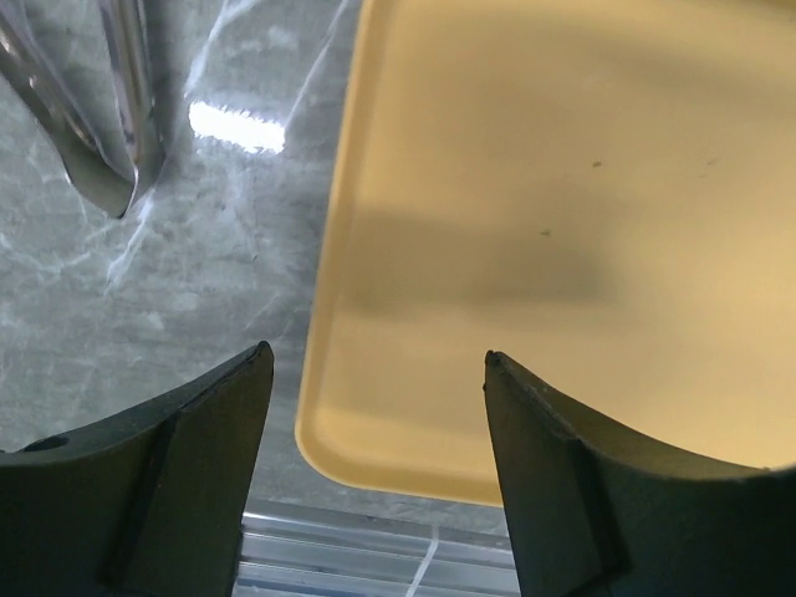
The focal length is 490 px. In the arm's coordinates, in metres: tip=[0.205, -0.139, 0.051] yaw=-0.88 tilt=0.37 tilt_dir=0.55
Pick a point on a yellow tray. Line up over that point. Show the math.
Yellow tray: pixel (565, 192)
Where the gripper would land: (376, 295)
Offset right in the picture ≈ 0.065 m
Offset up in the picture ≈ 0.040 m
Picture right, in the arm's axes = (cos(yaw), sin(yaw)) = (cos(-0.88), sin(-0.88)) = (0.637, -0.771)
Picture up, in the arm's axes = (-sin(yaw), cos(yaw)) = (0.771, 0.637)
Move = offset right × picture right + offset up × picture up = 0.065 × (0.637, -0.771) + 0.040 × (0.771, 0.637) = (0.072, -0.025) m
New position = tip + move = (0.205, -0.139) + (0.072, -0.025) = (0.277, -0.164) m
Length of the move = √(0.072² + (-0.025)²) = 0.076 m
Lined up already (within 0.02 m)? 0.076 ≥ 0.02, so no
